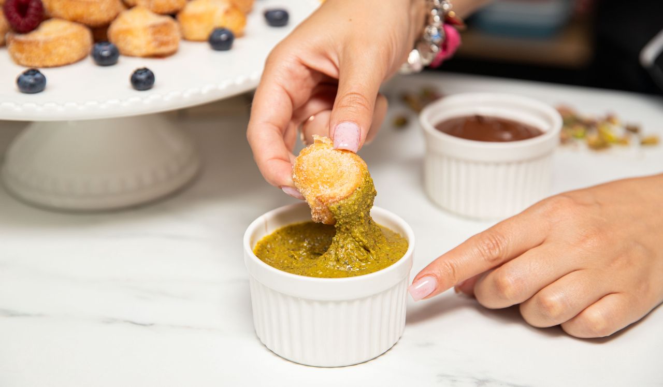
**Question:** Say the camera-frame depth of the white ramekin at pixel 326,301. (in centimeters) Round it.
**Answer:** 52 cm

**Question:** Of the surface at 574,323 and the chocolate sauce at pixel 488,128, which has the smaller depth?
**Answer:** The surface at 574,323

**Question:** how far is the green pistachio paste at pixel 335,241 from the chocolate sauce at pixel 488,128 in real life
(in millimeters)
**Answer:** 191 mm

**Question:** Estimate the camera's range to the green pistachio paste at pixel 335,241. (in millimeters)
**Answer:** 543 mm

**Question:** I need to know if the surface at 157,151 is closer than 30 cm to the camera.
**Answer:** No

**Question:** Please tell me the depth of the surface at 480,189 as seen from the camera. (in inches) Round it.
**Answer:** 27 in

